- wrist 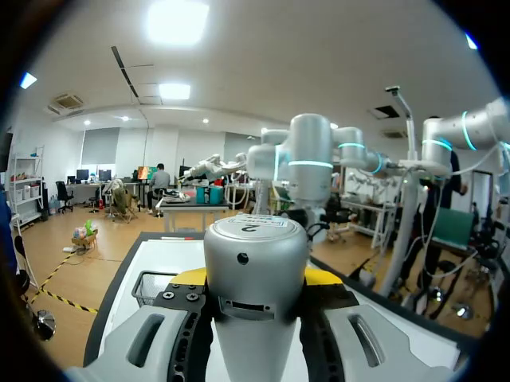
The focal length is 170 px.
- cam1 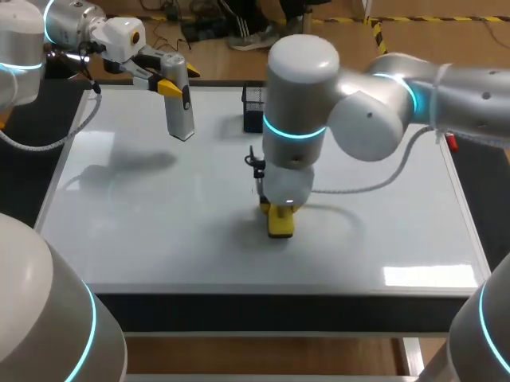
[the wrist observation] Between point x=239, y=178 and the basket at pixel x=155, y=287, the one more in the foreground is the basket at pixel x=155, y=287.
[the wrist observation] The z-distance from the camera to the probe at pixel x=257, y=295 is 7 cm.
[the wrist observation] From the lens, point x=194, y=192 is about 183 cm away.
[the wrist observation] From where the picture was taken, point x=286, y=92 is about 261 cm away.
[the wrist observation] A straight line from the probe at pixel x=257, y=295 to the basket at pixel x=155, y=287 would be 27 cm long.
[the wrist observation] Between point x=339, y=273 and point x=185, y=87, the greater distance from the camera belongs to point x=185, y=87.
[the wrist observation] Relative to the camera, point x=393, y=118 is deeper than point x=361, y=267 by 145 cm.
